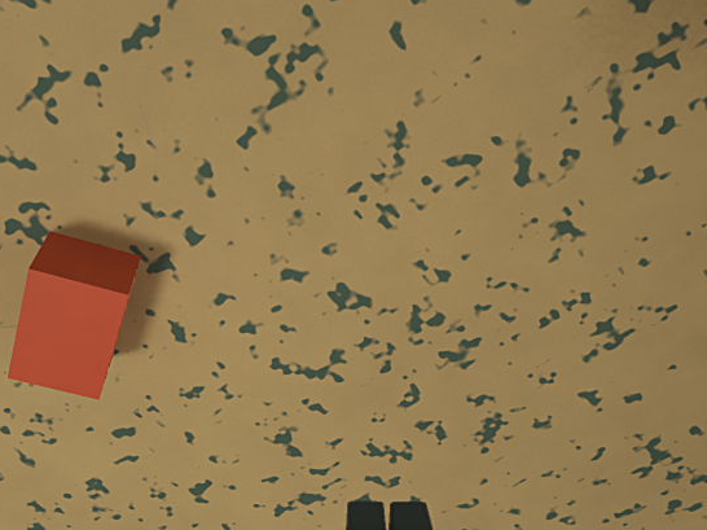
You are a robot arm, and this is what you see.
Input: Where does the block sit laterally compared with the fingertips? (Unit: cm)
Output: left by 9.6
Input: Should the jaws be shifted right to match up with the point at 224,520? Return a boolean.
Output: false
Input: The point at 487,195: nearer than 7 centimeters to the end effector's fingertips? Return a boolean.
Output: false
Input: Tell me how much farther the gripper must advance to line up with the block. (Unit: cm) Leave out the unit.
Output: 12.7
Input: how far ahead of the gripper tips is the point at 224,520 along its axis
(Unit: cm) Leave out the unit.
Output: 15.9
